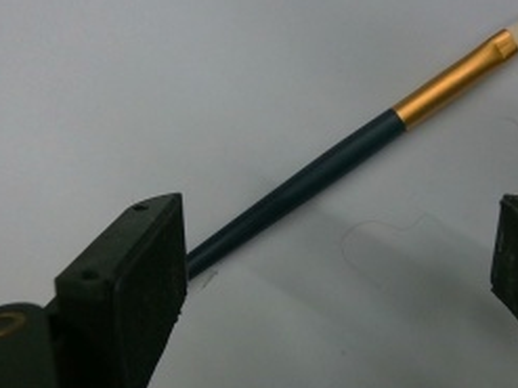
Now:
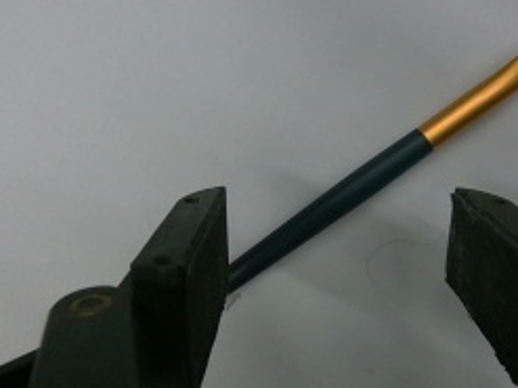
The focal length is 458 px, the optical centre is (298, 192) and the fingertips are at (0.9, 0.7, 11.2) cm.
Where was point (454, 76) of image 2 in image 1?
[429, 59]
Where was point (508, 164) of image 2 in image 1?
[484, 145]
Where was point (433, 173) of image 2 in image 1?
[407, 153]
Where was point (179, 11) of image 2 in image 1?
[165, 4]
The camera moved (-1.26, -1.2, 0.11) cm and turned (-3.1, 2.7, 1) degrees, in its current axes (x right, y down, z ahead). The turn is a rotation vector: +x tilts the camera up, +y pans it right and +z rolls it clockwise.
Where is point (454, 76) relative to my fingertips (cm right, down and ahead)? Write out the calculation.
Same point in image 1: (429, 59)
Lens distortion: small
Corrected for the turn = (429, 59) rotated by (3.1, -2.7, -1) degrees = (405, 31)
Shift in x = 405 - 454 = -49 px
Pixels from centre = 405 - 298 = 107 px
Depth = (focal length × move right - pixels from centre × move ahead) / shift = (458 × (-1.26) - 107 × 0.11) / (-49) = (-577.08 - 11.77) / (-49) = -588.85 / (-49) = 12.0 cm
Right of the camera = (x - centre x) × depth / focal length = (454 - 298) × 12.0 / 458 = 4.1 cm
Down from the camera = (y - centre y) × depth / focal length = (76 - 192) × 12.0 / 458 = -3.0 cm
From the fingertips = (right, down, depth) - fingertips = (4.1, -3.0, 12.0) - (0.9, 0.7, 11.2) = (3.2, -3.7, 0.8) cm
Between the fingers? no
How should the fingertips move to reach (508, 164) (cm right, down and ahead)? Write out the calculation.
Same point in image 1: (484, 145)
Lens distortion: small
Corrected for the turn = (484, 145) rotated by (3.1, -2.7, -1) degrees = (459, 118)
Shift in x = 459 - 508 = -49 px
Pixels from centre = 459 - 298 = 161 px
Depth = (focal length × move right - pixels from centre × move ahead) / shift = (458 × (-1.26) - 161 × 0.11) / (-49) = (-577.08 - 17.71) / (-49) = -594.79 / (-49) = 12.1 cm
Right of the camera = (x - centre x) × depth / focal length = (508 - 298) × 12.1 / 458 = 5.5 cm
Down from the camera = (y - centre y) × depth / focal length = (164 - 192) × 12.1 / 458 = -0.7 cm
From the fingertips = (right, down, depth) - fingertips = (5.5, -0.7, 12.1) - (0.9, 0.7, 11.2) = (4.6, -1.4, 0.9) cm
Between the fingers? maybe
